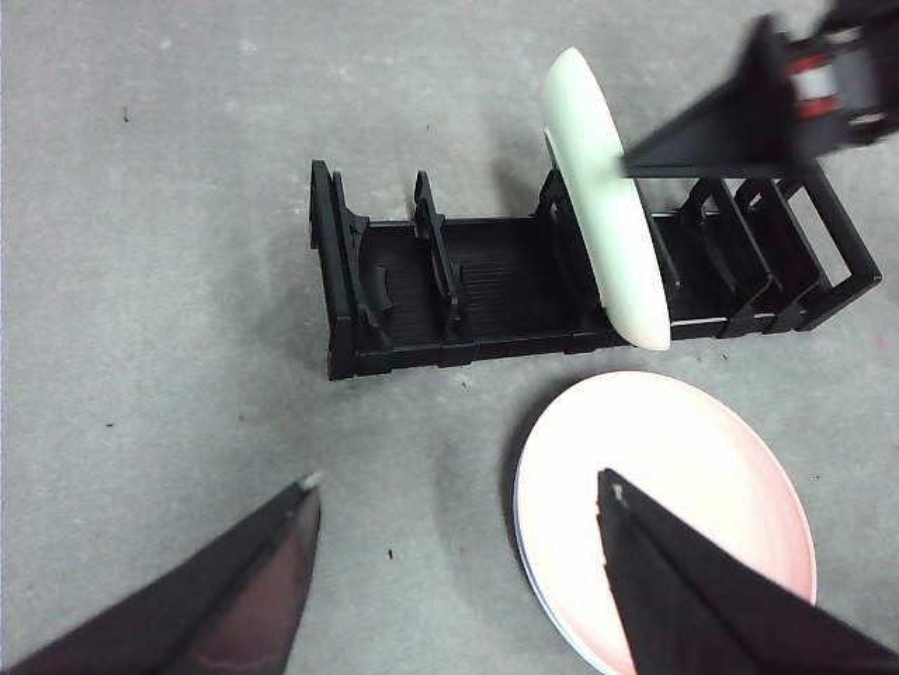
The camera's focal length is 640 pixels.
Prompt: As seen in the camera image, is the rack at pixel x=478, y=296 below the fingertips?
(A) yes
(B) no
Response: B

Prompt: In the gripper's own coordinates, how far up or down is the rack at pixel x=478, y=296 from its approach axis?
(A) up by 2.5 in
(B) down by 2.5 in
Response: B

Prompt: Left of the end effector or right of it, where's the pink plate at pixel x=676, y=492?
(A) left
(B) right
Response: B

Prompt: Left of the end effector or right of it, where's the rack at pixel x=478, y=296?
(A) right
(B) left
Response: A

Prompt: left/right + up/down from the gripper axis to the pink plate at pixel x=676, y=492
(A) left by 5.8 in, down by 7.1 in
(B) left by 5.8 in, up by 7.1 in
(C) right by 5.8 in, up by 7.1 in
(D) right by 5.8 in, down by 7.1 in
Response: D

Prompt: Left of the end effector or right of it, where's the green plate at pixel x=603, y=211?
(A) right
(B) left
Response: A

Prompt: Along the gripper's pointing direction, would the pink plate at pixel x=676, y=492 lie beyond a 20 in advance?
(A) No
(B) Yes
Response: A

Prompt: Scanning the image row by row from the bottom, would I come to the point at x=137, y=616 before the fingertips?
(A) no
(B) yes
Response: B

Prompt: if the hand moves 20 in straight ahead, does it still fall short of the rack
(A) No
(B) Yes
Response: A

